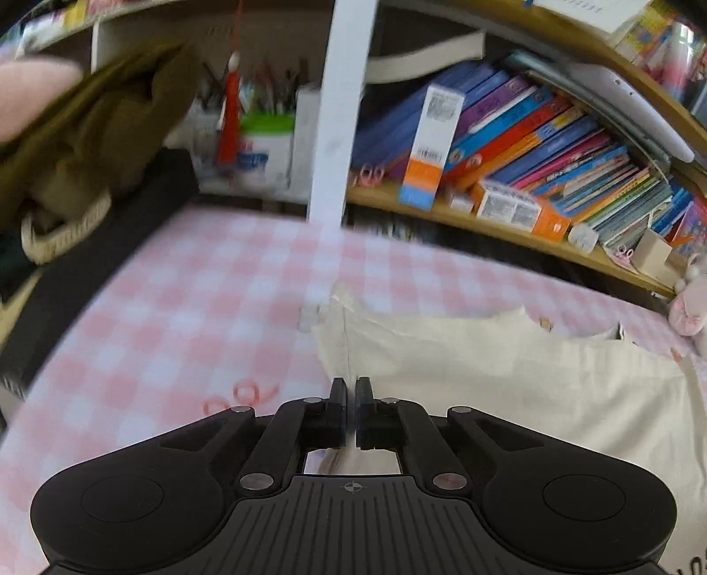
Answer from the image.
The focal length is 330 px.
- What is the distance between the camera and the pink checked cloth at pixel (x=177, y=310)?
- As far as I can tell, the pink checked cloth at pixel (x=177, y=310) is 9.8 in from the camera.
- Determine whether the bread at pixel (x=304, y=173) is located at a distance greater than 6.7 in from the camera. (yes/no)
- I'd need a view that shows the bread, and this one doesn't.
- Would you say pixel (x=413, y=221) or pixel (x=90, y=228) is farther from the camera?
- Comparing pixel (x=90, y=228) and pixel (x=413, y=221), the more distant object is pixel (x=413, y=221).
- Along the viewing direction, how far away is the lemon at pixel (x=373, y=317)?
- No lemon in view, so I can't say.
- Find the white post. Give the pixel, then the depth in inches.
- (x=340, y=111), 11.8 in
